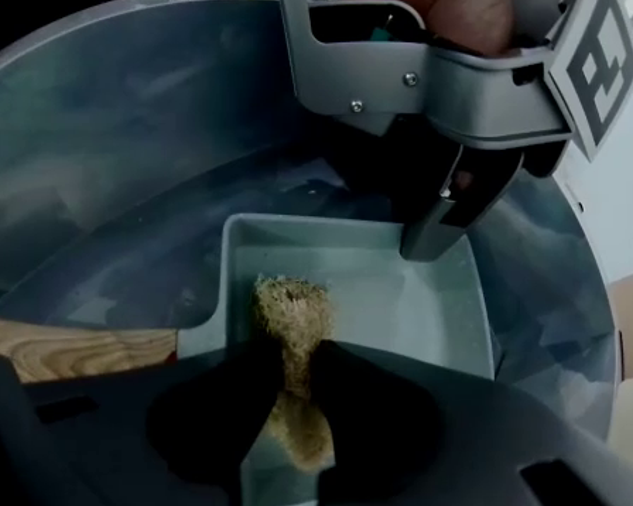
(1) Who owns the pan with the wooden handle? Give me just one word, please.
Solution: Unknown
(2) Distance of the grey rectangular pan at (414, 296) from camera < 300 millimetres? Yes or no?
Solution: Yes.
(3) is the spot at pixel (112, 324) further away than 220 millimetres from cam
Yes or no?
Solution: No.
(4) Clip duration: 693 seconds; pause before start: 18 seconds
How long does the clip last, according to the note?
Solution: The clip lasts 693 seconds.
(5) what is distance of the spot at pixel (136, 272) to the camera
No need to be exact. Write numbers in words.
Solution: One hundred twelve millimetres.
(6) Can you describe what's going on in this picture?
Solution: A dark gripper is holding a rough, tan, fibrous object over a pale rectangular pan with a wooden handle. The pan sits inside a big rounded basin with shiny grey walls. Another grey gripper, with part of a hand and a black-and-white patterned marker beside it, reaches in from the top.
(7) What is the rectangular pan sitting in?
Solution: It's sitting inside a large, rounded grey basin with shiny walls.
